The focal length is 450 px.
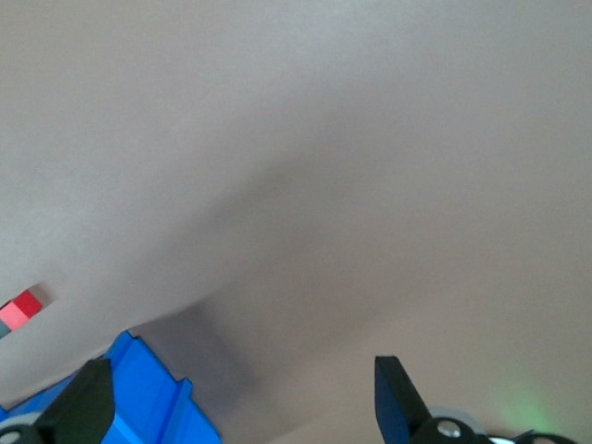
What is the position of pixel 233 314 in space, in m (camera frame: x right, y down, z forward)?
(-0.090, 0.134, 0.647)

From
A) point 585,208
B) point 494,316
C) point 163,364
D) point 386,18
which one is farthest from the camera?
point 163,364

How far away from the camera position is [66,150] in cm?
56.9

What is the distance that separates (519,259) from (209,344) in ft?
1.47

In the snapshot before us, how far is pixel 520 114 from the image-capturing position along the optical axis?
543 mm

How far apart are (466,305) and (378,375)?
53.2 centimetres

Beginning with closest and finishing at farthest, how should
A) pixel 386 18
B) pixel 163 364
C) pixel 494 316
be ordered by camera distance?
pixel 386 18 < pixel 494 316 < pixel 163 364

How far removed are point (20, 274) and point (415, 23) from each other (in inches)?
25.05

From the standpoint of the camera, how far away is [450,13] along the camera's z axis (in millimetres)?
506

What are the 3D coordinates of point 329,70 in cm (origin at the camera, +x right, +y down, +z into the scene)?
(4.0, -18.2, 53.0)

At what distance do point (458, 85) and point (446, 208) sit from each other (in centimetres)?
15.5

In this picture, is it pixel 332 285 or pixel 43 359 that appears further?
pixel 43 359

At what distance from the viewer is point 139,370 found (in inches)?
24.30

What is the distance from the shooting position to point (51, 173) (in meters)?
0.58

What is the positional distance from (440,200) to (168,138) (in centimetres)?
36.0

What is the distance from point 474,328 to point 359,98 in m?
0.36

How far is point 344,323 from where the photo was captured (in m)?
0.65

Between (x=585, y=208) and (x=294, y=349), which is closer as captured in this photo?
(x=585, y=208)

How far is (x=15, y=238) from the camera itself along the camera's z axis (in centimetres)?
61.4

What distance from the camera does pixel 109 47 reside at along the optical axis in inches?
20.62

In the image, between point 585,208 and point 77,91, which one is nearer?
point 77,91

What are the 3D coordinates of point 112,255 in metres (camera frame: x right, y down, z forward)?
(-0.261, 0.048, 0.620)

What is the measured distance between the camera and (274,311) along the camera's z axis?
2.108 feet
